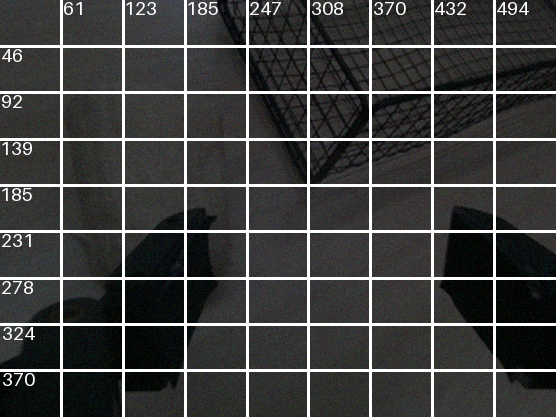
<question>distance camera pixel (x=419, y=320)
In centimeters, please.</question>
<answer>21.1cm</answer>
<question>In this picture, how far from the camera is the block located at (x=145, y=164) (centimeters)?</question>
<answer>14.2cm</answer>
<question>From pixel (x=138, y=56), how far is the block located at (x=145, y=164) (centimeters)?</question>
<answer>12.6cm</answer>
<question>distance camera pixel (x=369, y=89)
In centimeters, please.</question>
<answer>27.2cm</answer>
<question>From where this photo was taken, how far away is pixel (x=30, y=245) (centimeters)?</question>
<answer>17.9cm</answer>
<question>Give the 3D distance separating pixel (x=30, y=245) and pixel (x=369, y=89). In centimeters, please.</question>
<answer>22.9cm</answer>
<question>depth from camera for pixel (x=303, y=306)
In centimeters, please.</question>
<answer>19.9cm</answer>
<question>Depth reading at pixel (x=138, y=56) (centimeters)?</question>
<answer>23.4cm</answer>
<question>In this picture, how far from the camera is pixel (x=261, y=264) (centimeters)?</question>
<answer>20.2cm</answer>
